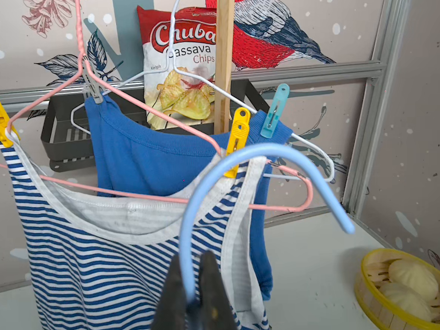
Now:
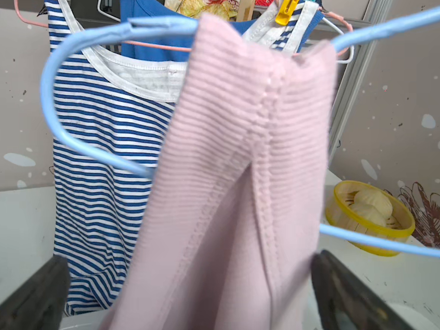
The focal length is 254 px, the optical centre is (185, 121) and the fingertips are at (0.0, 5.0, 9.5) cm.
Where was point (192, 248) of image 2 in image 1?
out of view
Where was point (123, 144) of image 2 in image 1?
[91, 285]
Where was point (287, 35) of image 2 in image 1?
[237, 189]
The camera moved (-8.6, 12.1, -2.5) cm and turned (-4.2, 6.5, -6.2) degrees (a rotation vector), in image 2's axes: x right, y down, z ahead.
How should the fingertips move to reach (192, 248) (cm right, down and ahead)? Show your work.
Match in image 1: out of view, so can't triangulate
Depth by eye ~ 8.6 cm
Right of the camera ~ 0.2 cm
Down from the camera ~ 4.0 cm
Offset = (right, down, depth) - fingertips = (0.2, 4.0, 8.6) - (0.0, 5.0, 9.5) = (0.2, -1.0, -0.9) cm
Between the fingers? maybe
